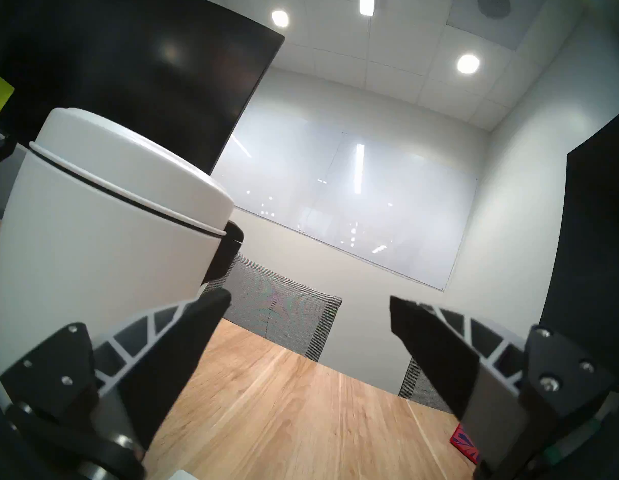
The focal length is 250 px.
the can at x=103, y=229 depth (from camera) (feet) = 0.4
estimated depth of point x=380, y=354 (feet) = 7.2
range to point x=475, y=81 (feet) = 6.2
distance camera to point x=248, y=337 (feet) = 2.1
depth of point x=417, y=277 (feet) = 7.4
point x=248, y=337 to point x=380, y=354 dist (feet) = 6.3
